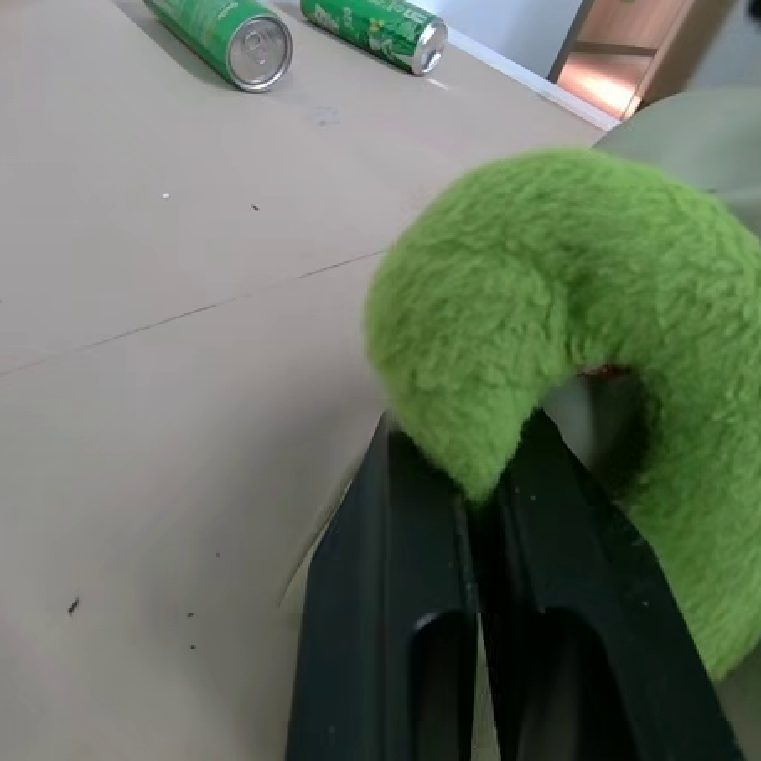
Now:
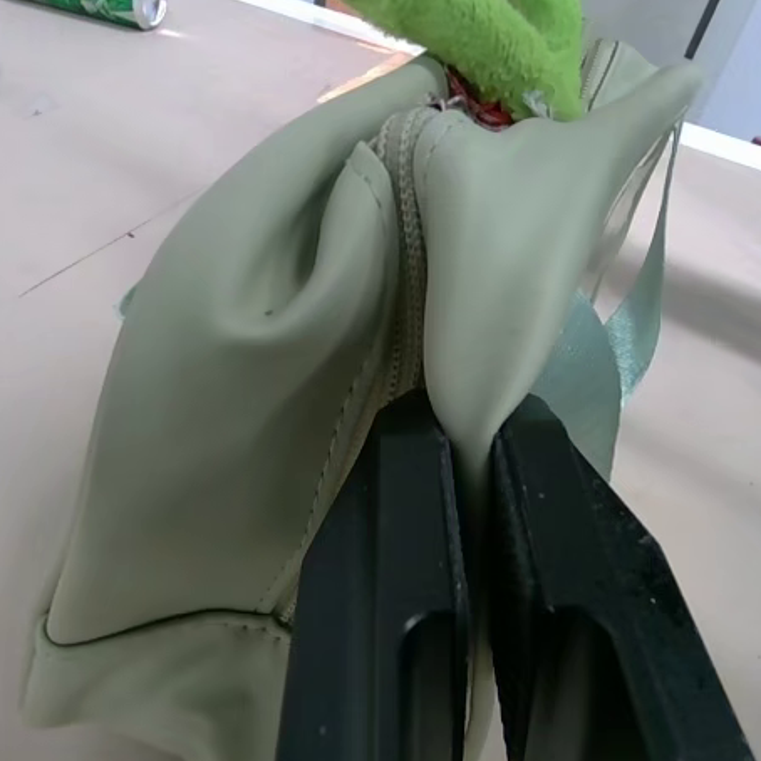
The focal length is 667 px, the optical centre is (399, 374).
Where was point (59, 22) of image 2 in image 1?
[346, 52]
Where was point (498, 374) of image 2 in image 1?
moved
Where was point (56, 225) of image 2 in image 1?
[331, 224]
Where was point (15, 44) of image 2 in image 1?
[309, 61]
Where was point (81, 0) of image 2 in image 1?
[369, 38]
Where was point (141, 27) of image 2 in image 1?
[414, 72]
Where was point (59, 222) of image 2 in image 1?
[334, 222]
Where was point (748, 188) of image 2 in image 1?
out of view
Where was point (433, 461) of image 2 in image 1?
on the gripper
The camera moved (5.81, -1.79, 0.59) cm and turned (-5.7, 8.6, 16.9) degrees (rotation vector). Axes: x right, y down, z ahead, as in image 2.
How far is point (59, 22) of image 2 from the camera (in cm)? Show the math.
Same point in image 1: (346, 52)
Lens distortion: too large to triangulate
Depth ≈ 55.8 cm
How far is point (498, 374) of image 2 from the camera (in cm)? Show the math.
Same point in image 1: it moved, so can't triangulate
Depth ≈ 7.7 cm
